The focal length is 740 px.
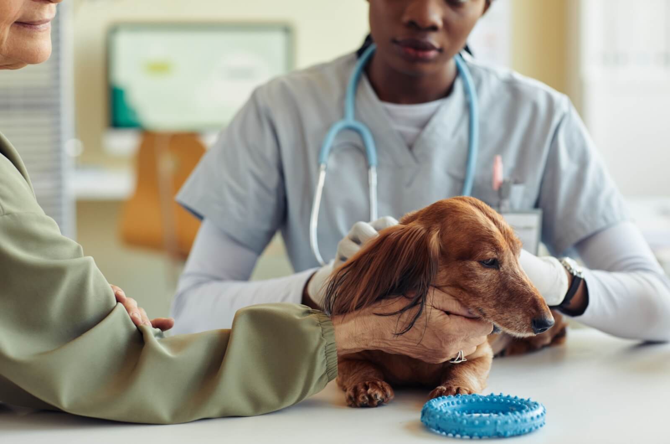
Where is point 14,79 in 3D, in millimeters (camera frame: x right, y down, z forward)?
(-1097, -487, 2523)

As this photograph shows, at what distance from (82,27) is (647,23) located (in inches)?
138

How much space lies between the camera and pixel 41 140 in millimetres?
2566

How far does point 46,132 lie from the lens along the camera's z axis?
8.41 feet

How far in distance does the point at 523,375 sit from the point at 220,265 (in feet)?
2.07

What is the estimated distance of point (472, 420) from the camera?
0.77 m

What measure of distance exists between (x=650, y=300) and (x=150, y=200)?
3.05m

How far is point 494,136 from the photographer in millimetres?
1472

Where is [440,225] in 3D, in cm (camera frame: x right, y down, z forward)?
(13, 0, 88)

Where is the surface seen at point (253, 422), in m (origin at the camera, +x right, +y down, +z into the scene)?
(-0.09, 0.23, 0.83)

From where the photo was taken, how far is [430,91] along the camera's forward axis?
150 centimetres

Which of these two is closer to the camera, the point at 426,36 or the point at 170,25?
the point at 426,36

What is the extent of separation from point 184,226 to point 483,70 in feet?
8.35

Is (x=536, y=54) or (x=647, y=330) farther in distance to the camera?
(x=536, y=54)

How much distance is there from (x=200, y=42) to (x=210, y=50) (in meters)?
0.08

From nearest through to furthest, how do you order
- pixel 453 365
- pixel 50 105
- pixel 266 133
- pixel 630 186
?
pixel 453 365, pixel 266 133, pixel 50 105, pixel 630 186

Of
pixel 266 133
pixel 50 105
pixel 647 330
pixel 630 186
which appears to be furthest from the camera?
pixel 630 186

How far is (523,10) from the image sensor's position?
190 inches

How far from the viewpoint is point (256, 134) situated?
4.95 feet

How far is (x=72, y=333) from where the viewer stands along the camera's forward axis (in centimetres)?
79

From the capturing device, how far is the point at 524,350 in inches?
46.5

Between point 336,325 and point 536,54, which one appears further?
point 536,54

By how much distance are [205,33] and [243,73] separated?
1.15 ft
